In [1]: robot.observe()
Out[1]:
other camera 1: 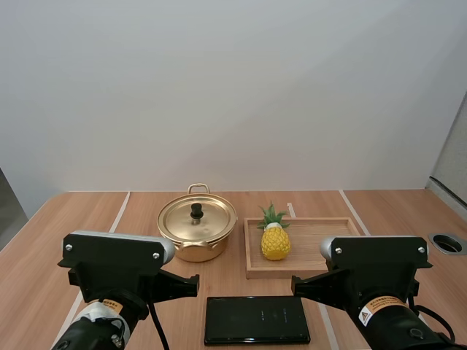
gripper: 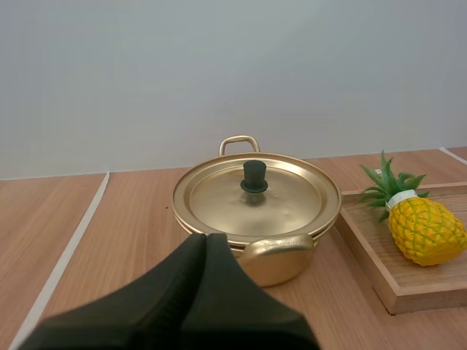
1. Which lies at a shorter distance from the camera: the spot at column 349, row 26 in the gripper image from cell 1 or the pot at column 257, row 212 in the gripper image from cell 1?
the pot at column 257, row 212 in the gripper image from cell 1
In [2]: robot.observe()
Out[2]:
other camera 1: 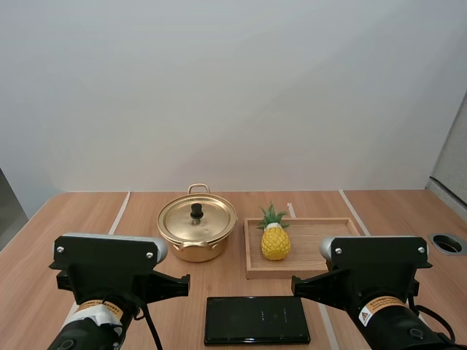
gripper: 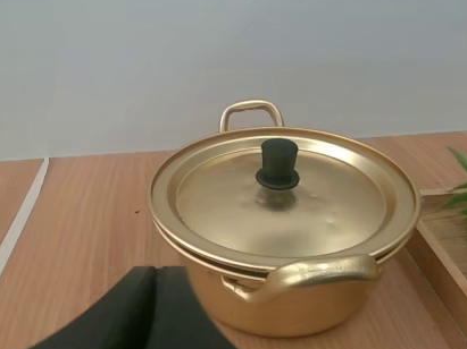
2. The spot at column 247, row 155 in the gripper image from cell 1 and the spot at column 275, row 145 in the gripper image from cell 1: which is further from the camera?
the spot at column 275, row 145 in the gripper image from cell 1
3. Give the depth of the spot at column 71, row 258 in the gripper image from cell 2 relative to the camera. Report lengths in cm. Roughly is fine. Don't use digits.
thirty-four centimetres
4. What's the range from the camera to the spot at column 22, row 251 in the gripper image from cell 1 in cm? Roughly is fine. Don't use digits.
thirty-two centimetres
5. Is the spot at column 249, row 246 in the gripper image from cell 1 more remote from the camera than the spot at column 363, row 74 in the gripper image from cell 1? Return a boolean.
false
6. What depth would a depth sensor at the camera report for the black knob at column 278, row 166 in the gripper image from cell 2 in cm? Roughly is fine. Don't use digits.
twenty-seven centimetres
